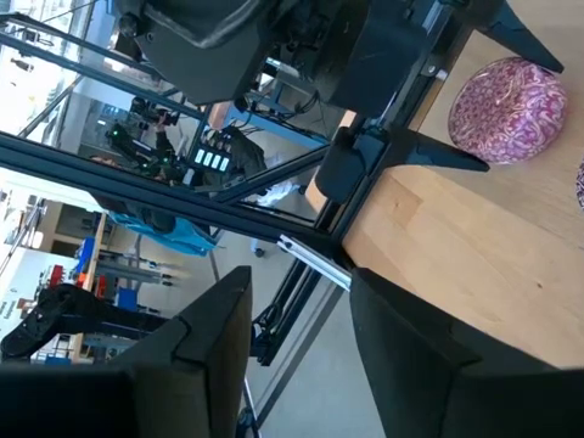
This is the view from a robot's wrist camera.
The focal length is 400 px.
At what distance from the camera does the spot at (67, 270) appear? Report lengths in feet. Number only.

15.5

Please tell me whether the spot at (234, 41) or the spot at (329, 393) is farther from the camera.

spot at (329, 393)

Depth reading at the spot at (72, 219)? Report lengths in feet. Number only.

15.6

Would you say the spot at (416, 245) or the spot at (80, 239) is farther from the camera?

spot at (80, 239)

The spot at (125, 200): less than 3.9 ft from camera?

yes

